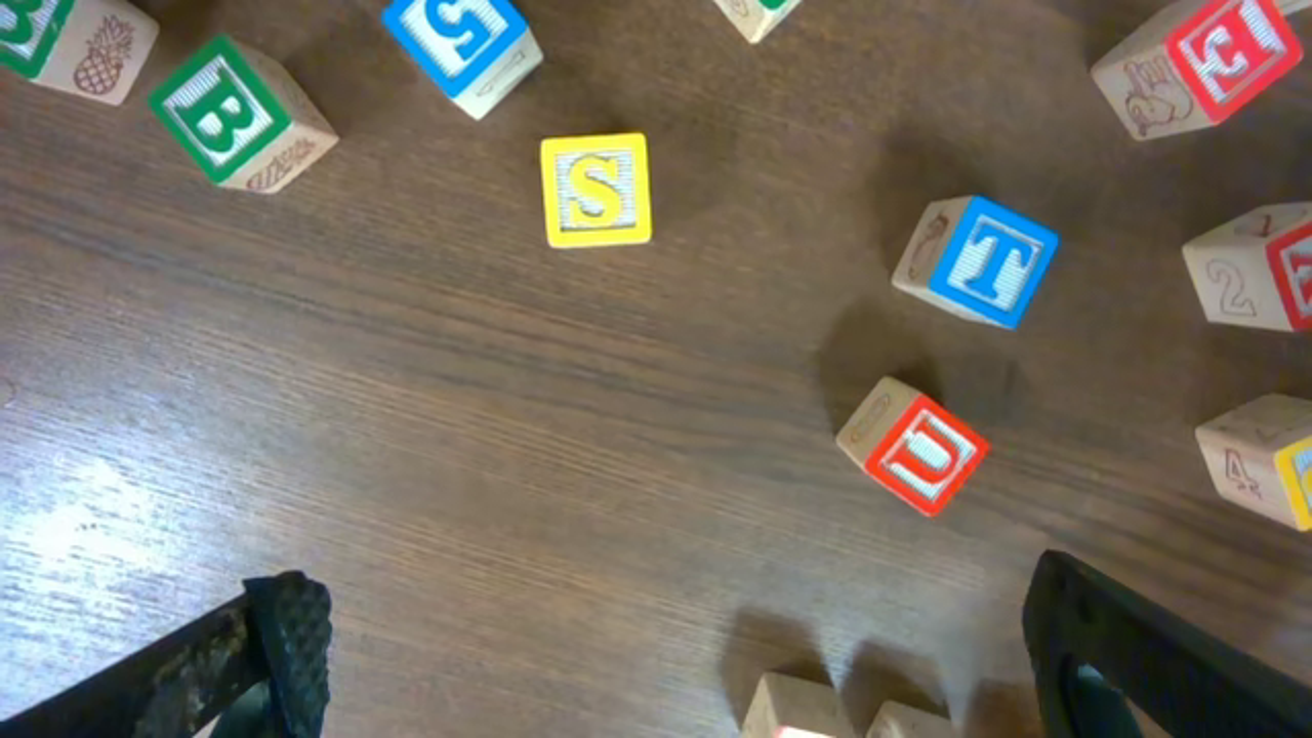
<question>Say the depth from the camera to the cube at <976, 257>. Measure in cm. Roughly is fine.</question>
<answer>Around 20 centimeters.</answer>
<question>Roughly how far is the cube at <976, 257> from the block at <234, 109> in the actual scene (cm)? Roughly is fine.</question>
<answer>Somewhere around 22 centimeters.</answer>
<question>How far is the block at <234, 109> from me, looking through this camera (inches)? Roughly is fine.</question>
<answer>The block at <234, 109> sits about 7 inches away.</answer>
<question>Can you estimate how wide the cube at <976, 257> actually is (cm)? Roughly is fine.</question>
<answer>Around 4 centimeters across.</answer>
